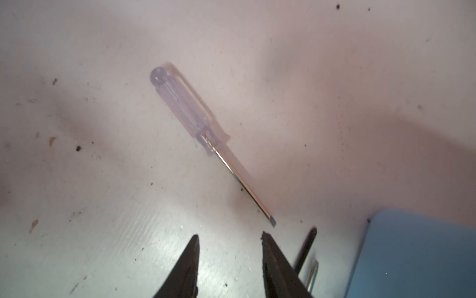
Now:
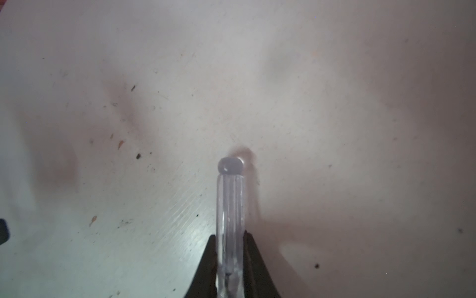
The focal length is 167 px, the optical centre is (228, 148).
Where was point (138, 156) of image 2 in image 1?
[78, 148]
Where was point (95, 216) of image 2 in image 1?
[36, 220]
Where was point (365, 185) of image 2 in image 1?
[262, 132]
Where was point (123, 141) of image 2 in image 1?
[55, 137]
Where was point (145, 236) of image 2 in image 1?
[103, 217]
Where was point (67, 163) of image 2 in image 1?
out of view
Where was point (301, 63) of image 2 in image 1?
[213, 54]
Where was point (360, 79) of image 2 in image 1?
[251, 65]
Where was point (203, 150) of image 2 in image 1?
[146, 130]
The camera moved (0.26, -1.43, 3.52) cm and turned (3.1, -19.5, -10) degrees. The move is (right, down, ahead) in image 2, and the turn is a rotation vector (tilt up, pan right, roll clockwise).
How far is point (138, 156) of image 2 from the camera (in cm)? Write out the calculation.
Same point in image 1: (78, 148)
Lens distortion: small
Corrected for the turn = (78, 148) rotated by (-3.1, 19.5, 10) degrees = (160, 140)
Shift in x = 160 − 138 = 22 px
Pixels from centre = 160 − 228 = -68 px
Depth = (focal length × move right − pixels from centre × move ahead) / shift = (167 × 0.26 − (-68) × 3.52) / 22 = (43.42 − (-239.36)) / 22 = 282.78 / 22 = 12.9 cm
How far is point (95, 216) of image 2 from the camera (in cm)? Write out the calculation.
Same point in image 1: (36, 220)
Lens distortion: small
Corrected for the turn = (36, 220) rotated by (-3.1, 19.5, 10) degrees = (125, 189)
Shift in x = 125 − 95 = 30 px
Pixels from centre = 125 − 228 = -103 px
Depth = (focal length × move right − pixels from centre × move ahead) / shift = (167 × 0.26 − (-103) × 3.52) / 30 = (43.42 − (-362.56)) / 30 = 405.98 / 30 = 13.5 cm
